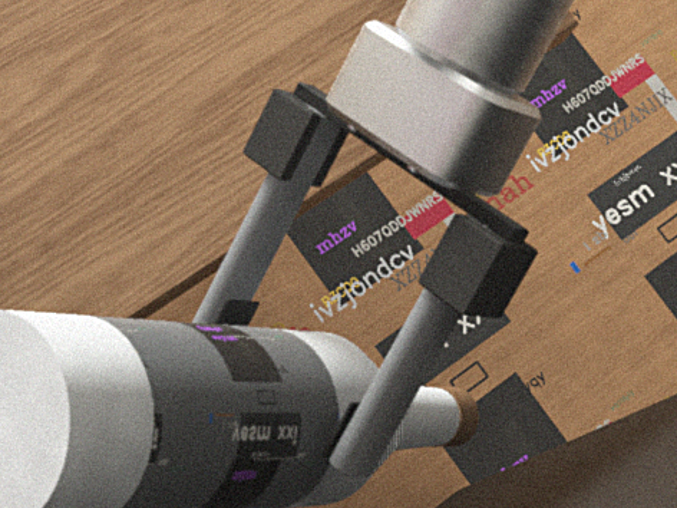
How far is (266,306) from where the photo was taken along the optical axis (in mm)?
1636

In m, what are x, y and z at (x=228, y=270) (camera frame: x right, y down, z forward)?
(-0.047, 0.007, 0.625)

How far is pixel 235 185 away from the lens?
838mm

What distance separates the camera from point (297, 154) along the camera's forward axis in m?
0.61

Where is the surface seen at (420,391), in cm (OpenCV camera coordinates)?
(3.9, 6.5, 70.3)

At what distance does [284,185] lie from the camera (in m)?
0.61

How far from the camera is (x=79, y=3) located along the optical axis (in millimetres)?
848

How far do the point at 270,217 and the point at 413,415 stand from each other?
128mm

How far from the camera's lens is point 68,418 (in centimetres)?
47.7

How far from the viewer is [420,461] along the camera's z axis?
5.329 feet

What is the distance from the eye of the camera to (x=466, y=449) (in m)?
1.64

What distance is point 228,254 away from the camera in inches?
24.64

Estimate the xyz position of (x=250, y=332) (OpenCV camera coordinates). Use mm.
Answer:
(-35, 31, 590)
